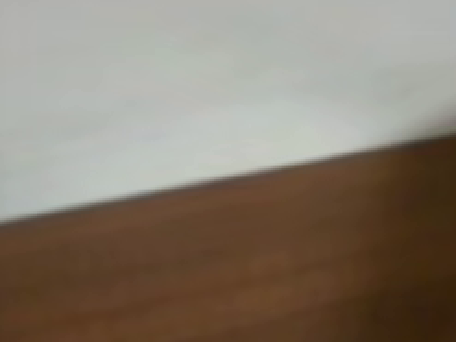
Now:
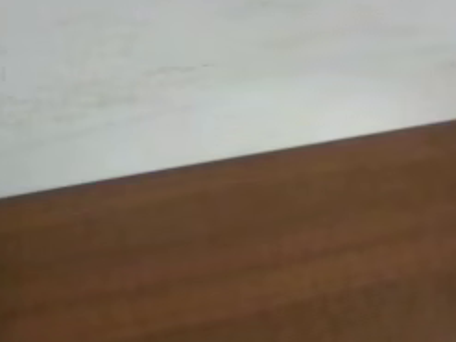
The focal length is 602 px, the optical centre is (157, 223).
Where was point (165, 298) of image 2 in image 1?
[138, 319]
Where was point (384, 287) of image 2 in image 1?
[348, 303]
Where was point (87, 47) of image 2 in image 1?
[58, 81]
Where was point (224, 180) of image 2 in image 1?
[192, 204]
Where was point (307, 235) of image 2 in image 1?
[273, 255]
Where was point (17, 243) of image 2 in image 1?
out of view
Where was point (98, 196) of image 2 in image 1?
[71, 223]
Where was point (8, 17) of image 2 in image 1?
out of view
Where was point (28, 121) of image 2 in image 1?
[2, 151]
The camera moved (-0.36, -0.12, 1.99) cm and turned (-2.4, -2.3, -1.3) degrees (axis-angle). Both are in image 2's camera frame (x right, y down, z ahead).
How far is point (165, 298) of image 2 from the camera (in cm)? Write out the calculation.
Same point in image 1: (138, 319)
Lens distortion: small
Corrected for the turn = (138, 319) rotated by (2.4, 2.3, 1.3) degrees = (160, 293)
Shift in x = 160 - 165 = -5 px, too small to triangulate
Depth ~ 51.7 cm
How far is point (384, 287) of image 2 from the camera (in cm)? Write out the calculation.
Same point in image 1: (348, 303)
Lens distortion: small
Corrected for the turn = (348, 303) rotated by (2.4, 2.3, 1.3) degrees = (372, 283)
Shift in x = 372 - 384 = -12 px
Pixels from centre = 372 - 157 = 215 px
Depth = (focal length * move right - pixels from centre * move ahead) / shift = (602 * (-0.36) - 215 * 1.99) / (-12) = (-216.72 - 427.85) / (-12) = -644.57 / (-12) = 53.7 cm
